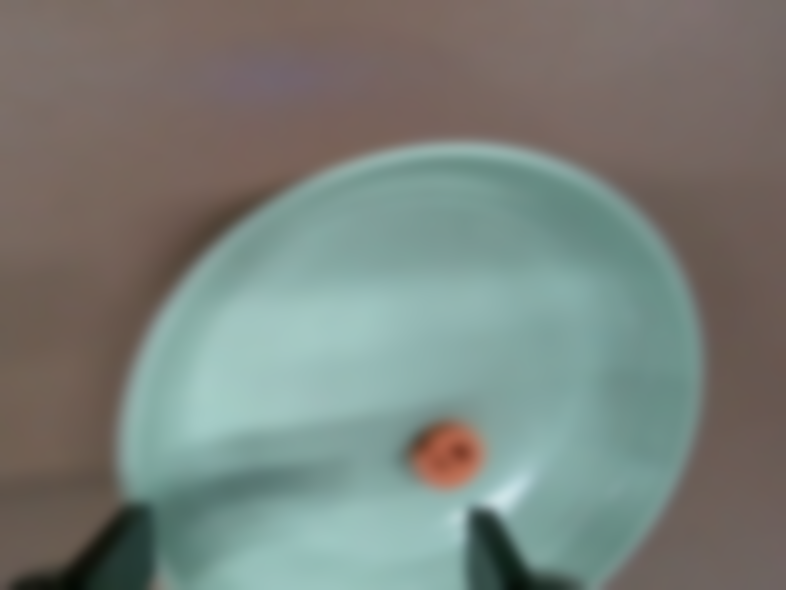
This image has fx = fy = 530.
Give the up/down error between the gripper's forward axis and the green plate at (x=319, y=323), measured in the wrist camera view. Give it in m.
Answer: up 0.058
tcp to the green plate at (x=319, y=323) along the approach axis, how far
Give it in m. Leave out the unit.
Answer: 0.019
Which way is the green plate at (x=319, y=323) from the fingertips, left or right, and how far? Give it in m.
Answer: right 0.001
